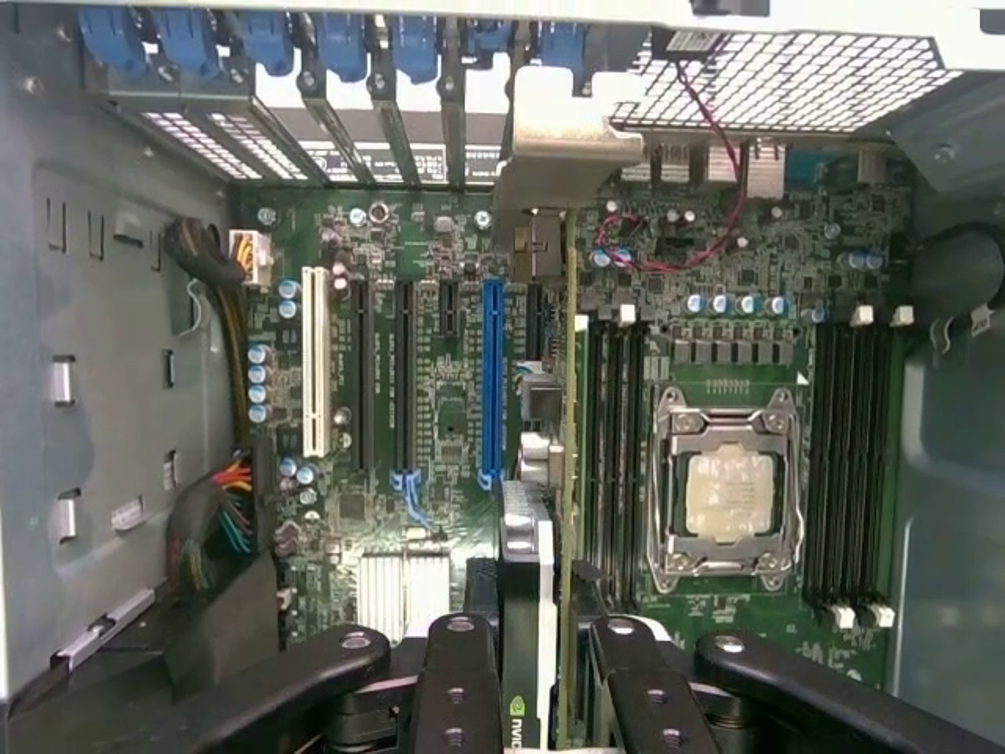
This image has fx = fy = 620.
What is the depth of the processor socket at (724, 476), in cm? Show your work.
Physical size: about 8.3 cm
Endpoints: (724, 407), (724, 574)
Apparent size = 574 - 407 = 167 px
Distance from the camera = focal length * physical size / apparent size = 620 * 8.3 / 167 = 30.8 cm
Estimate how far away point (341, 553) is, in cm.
29.8
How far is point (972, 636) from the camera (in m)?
0.266
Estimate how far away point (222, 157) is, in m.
0.239
